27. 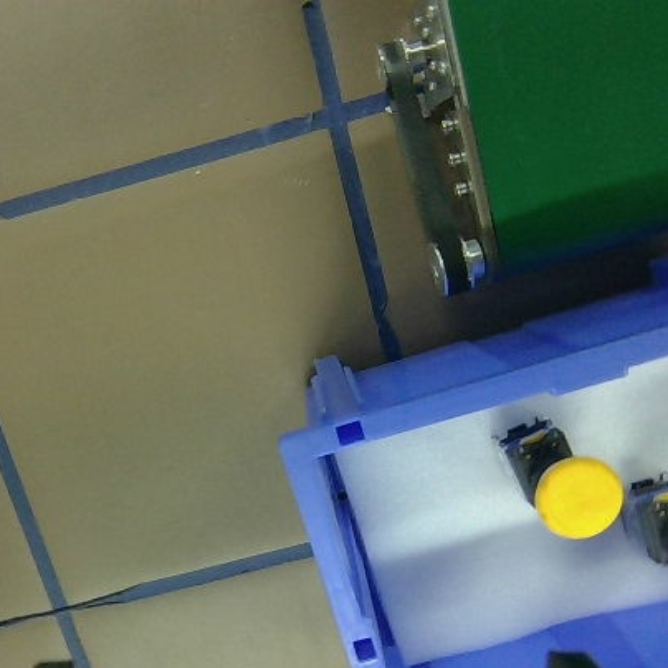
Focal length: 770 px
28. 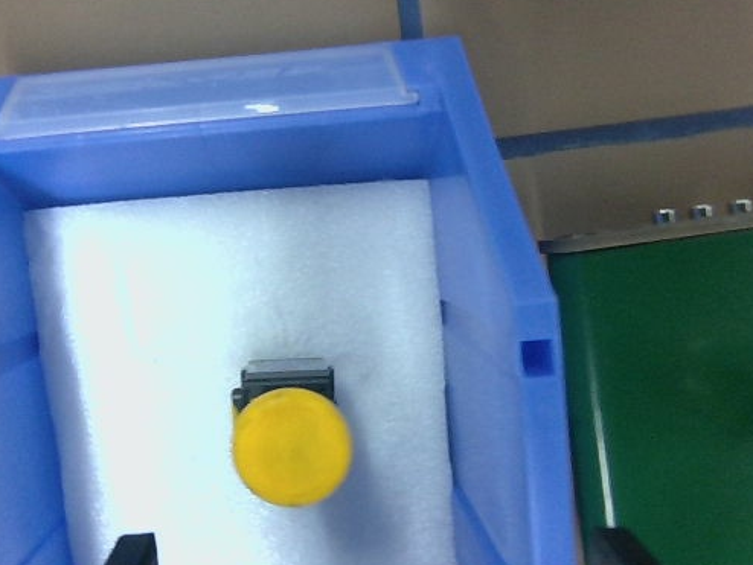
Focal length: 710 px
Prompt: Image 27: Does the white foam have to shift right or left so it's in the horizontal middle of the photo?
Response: Left.

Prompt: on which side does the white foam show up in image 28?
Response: Left.

